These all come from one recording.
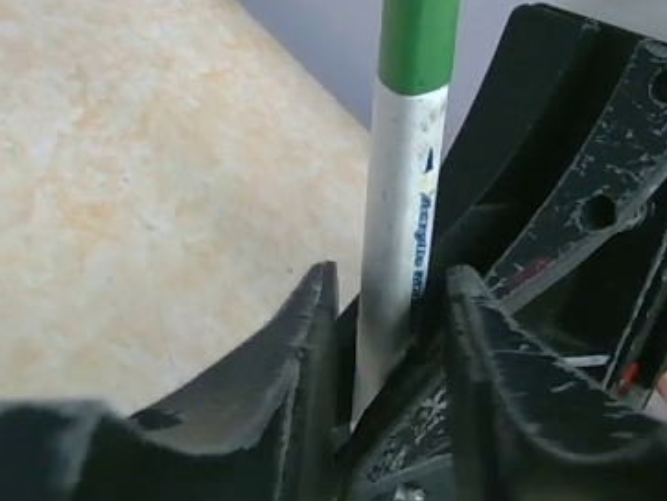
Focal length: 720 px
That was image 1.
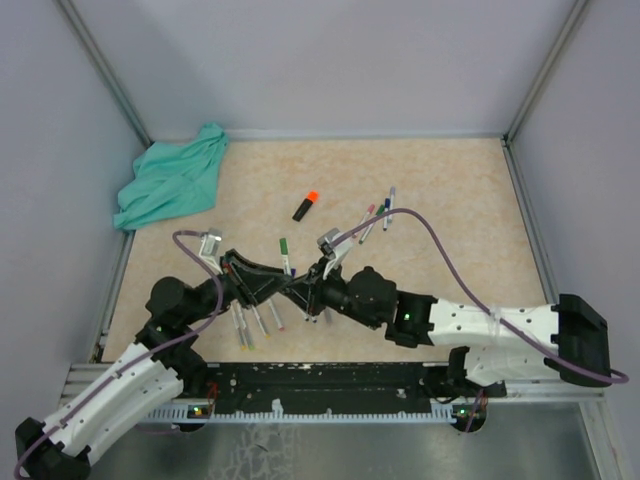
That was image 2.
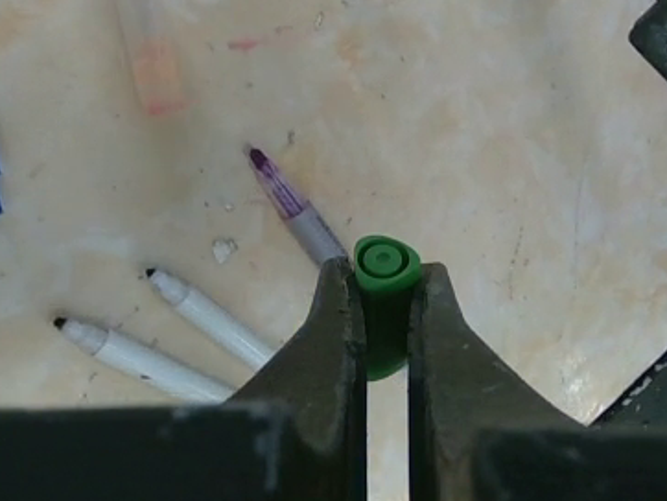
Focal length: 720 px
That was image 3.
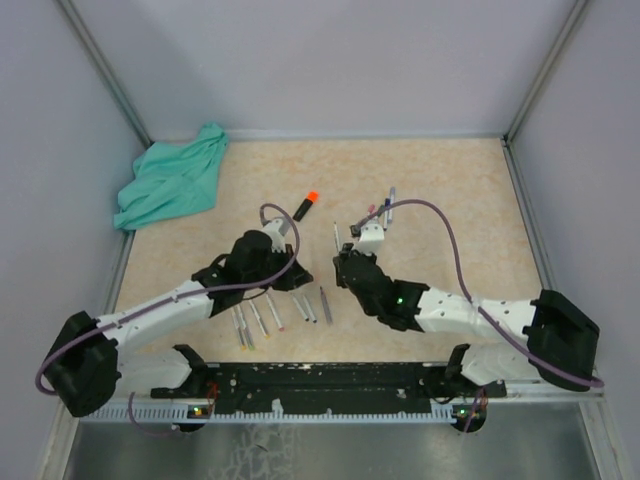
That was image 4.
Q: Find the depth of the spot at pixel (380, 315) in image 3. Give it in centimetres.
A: approximately 11.2 centimetres
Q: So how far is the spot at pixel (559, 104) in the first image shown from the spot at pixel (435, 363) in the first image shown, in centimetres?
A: approximately 7.4 centimetres
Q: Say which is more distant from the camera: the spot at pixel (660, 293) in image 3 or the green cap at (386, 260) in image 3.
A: the spot at pixel (660, 293) in image 3
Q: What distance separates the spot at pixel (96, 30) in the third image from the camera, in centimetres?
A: approximately 21.3 centimetres
